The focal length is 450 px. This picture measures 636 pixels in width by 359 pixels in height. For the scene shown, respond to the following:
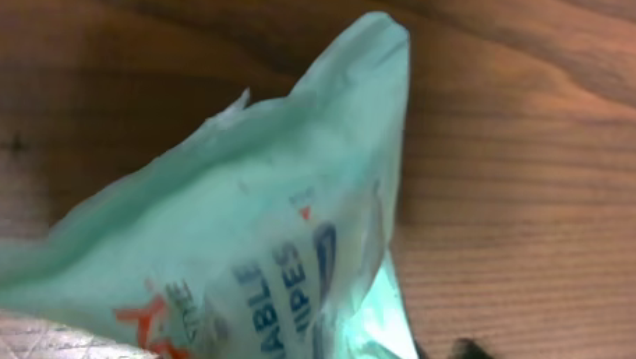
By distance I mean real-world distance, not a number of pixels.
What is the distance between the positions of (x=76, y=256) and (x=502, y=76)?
0.345 ft

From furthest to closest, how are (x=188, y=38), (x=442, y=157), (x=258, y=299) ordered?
1. (x=442, y=157)
2. (x=188, y=38)
3. (x=258, y=299)

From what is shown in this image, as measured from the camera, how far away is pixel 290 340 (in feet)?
0.247

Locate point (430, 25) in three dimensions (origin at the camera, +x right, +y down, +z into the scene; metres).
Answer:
(0.026, -0.035, 0.106)

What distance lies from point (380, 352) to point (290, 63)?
2.99 inches

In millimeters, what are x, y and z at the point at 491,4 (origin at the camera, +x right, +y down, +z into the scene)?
(41, -41, 109)

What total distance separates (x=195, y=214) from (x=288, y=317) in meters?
0.023

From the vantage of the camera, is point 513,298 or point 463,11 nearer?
point 463,11

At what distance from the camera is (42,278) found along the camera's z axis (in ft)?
0.295

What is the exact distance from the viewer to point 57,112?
3.56 inches

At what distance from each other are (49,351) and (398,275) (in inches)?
3.39

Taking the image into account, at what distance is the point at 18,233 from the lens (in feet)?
0.308

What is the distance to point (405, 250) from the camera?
0.389ft

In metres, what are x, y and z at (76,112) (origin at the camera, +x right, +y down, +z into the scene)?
(-0.048, -0.013, 0.091)

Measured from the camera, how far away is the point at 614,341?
0.490ft

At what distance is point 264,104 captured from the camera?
96 mm

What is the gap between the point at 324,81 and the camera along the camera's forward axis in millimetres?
93

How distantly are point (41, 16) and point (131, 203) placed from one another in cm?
3.9

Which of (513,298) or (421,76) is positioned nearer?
(421,76)

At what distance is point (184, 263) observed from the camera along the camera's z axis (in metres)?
0.073

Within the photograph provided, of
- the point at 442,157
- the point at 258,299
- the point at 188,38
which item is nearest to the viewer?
the point at 258,299

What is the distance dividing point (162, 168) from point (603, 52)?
0.115 m
